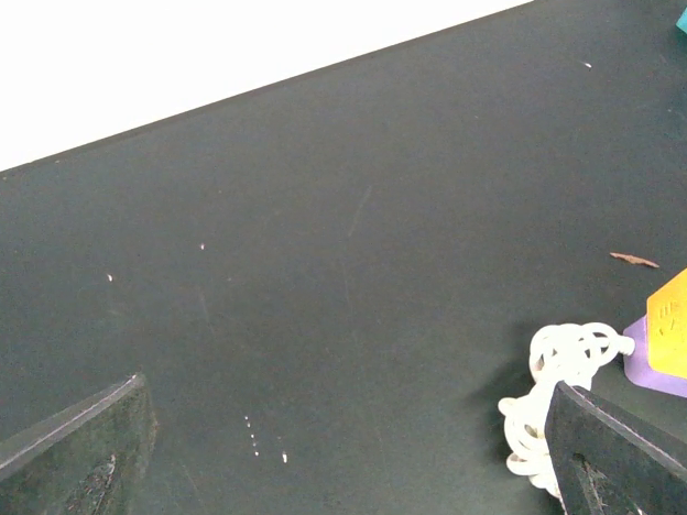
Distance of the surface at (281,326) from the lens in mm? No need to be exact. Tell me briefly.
Around 358 mm.

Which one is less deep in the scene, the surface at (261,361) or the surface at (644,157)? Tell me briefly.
The surface at (261,361) is closer.

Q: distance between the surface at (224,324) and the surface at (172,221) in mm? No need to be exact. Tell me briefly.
It's about 129 mm.

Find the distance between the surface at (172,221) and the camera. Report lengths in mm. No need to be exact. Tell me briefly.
The camera is 422 mm from the surface at (172,221).

